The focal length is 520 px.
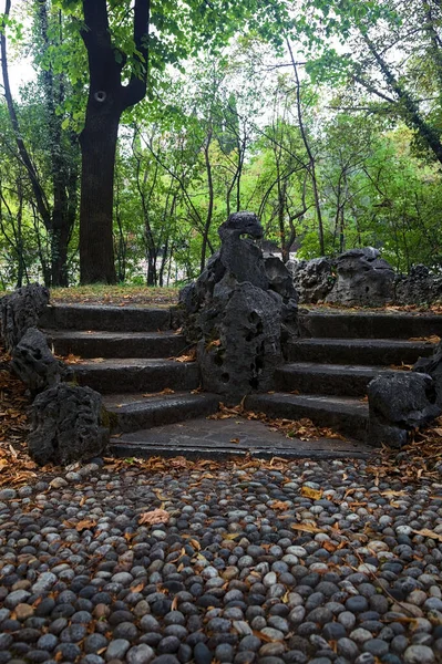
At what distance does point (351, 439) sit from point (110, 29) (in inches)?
330

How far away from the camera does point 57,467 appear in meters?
3.05

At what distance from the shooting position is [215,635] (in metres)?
1.62

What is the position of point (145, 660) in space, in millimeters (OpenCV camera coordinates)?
(-222, 968, 1532)

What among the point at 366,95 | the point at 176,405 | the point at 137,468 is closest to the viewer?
the point at 137,468

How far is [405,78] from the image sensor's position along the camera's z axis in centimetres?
1010

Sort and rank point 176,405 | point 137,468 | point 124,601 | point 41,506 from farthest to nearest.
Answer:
point 176,405
point 137,468
point 41,506
point 124,601

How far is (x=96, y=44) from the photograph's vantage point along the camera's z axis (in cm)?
838

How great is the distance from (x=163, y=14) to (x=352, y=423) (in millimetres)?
8980

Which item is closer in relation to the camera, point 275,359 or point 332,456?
point 332,456

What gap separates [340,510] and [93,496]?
4.07 ft

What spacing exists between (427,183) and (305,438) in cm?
1157

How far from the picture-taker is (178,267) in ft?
53.8

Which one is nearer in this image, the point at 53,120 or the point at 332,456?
the point at 332,456

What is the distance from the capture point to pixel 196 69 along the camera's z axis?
13062 mm

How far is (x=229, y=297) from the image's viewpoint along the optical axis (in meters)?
4.36

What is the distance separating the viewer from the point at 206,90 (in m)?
12.9

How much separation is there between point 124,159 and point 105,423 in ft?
39.7

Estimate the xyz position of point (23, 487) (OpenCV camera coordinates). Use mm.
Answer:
(-1042, 823, 2748)

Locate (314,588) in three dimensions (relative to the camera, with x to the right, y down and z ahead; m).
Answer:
(0.33, 0.91, 1.85)

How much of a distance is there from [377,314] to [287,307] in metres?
0.98

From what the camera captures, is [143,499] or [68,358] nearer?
[143,499]

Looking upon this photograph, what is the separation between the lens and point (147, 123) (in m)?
13.1
